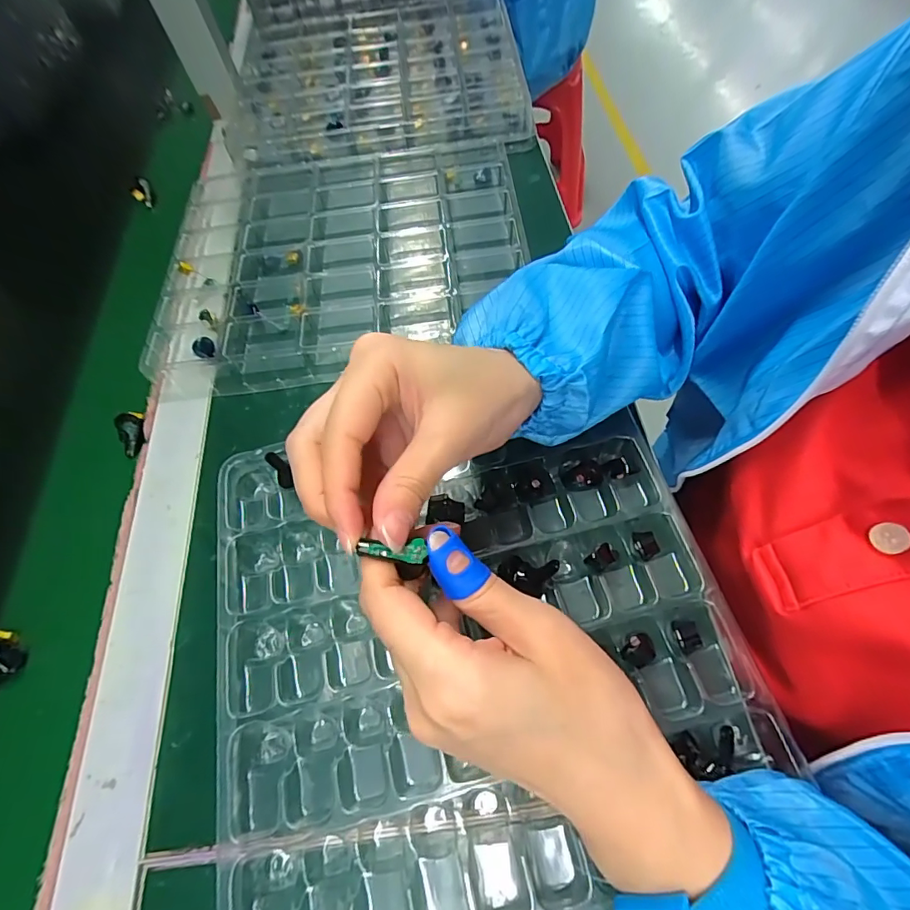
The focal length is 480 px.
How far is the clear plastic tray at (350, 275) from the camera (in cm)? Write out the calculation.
Edges: (171, 261), (525, 261)
True size ≈ 30.4 cm
Size in pixels = 525 - 171 = 354 px
Depth = focal length * true size / size in pixels = 480 * 30.4 / 354 = 41.2 cm
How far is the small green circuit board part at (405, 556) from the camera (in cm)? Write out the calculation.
Edges: (355, 551), (428, 551)
True size ≈ 2.7 cm
Size in pixels = 428 - 355 = 73 px
Depth = focal length * true size / size in pixels = 480 * 2.7 / 73 = 17.8 cm
